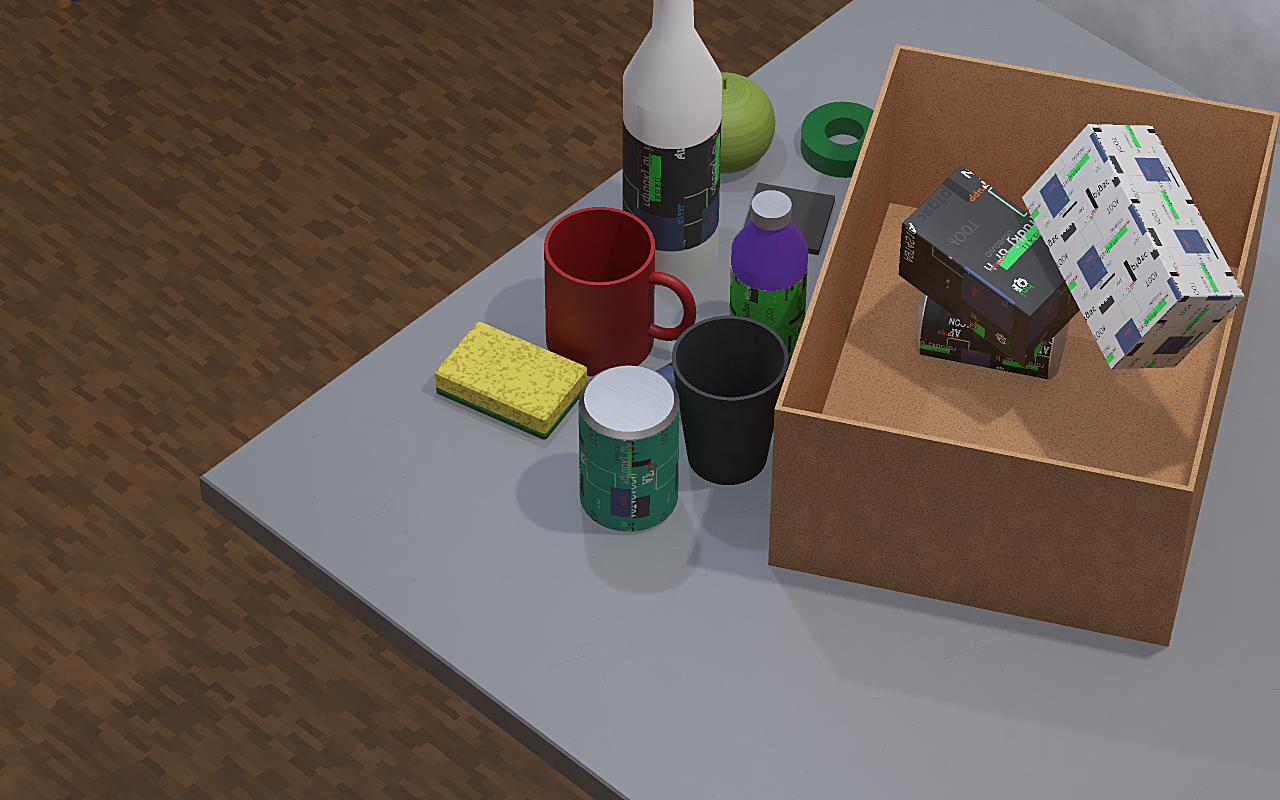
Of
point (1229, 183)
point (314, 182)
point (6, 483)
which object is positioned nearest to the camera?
point (1229, 183)

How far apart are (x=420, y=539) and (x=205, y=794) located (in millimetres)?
892

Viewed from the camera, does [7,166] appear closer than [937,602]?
No

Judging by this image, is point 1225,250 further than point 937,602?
Yes

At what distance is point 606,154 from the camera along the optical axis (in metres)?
4.38

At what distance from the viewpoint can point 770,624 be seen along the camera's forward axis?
2916mm

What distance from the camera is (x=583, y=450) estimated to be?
2.94 m

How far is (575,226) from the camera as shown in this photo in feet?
10.08

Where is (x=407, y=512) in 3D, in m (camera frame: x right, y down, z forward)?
(-0.174, 0.084, 2.989)

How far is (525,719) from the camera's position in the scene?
9.366 ft

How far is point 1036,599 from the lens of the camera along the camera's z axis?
2.90 metres

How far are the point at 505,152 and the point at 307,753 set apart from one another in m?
0.85

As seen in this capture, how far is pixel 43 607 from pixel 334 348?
0.45 meters

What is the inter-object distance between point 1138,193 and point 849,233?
23.8 cm

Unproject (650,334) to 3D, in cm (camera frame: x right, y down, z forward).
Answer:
(0.8, -5.1, 308.1)

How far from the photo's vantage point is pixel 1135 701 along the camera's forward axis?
286.8 cm

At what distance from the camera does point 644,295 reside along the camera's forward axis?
3.04 metres
